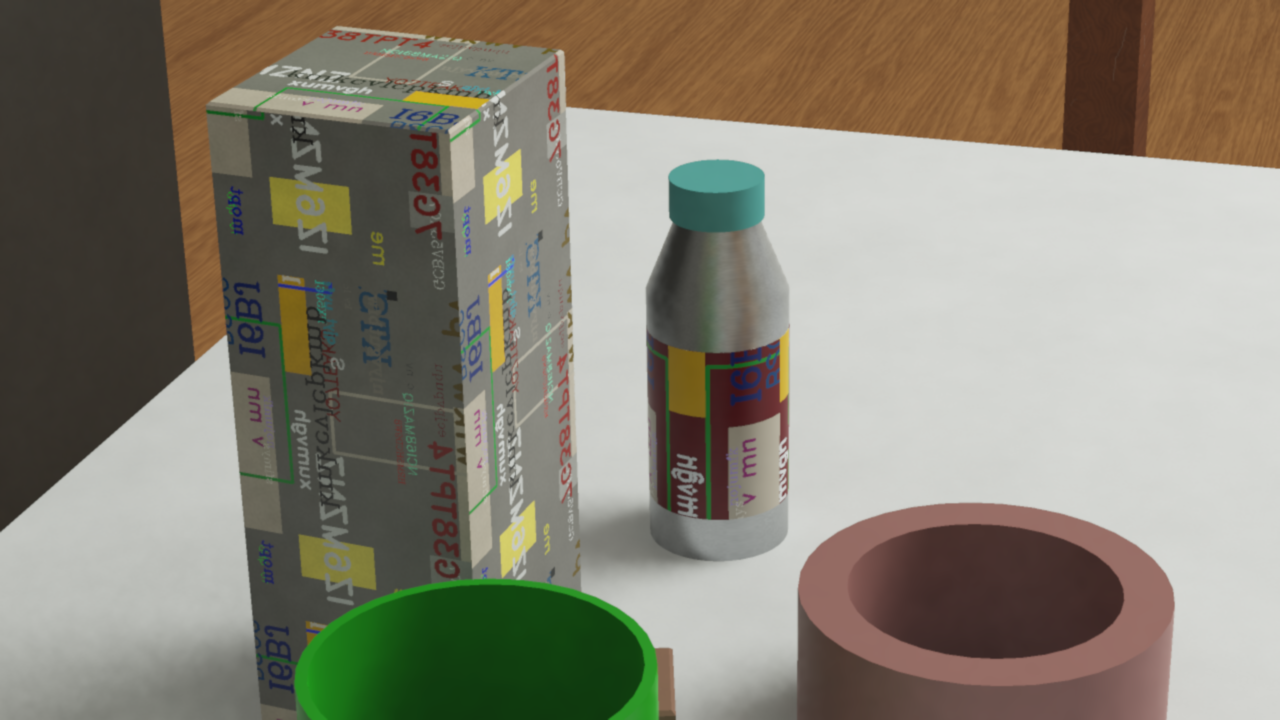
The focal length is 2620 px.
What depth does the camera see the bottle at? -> About 81.3 cm.
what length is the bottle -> About 12.9 cm.
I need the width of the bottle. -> About 4.5 cm.
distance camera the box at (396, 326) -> About 67.9 cm.
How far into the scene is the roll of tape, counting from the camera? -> About 77.0 cm.
